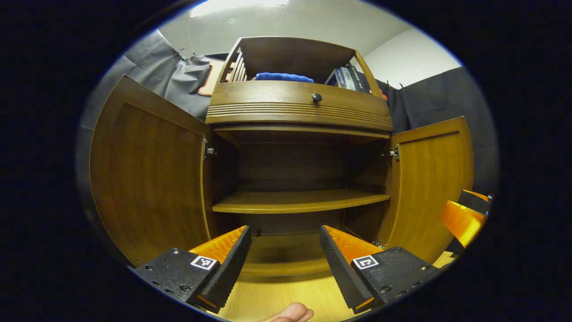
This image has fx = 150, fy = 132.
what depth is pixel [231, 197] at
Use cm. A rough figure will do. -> About 45 cm from the camera.
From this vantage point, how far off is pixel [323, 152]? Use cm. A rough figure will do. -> It's about 67 cm away.
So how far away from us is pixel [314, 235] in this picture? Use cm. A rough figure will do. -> Depth: 65 cm.
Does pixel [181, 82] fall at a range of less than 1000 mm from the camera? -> Yes.
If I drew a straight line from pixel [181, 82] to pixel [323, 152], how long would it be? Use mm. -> ~895 mm
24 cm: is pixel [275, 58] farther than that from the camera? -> Yes.
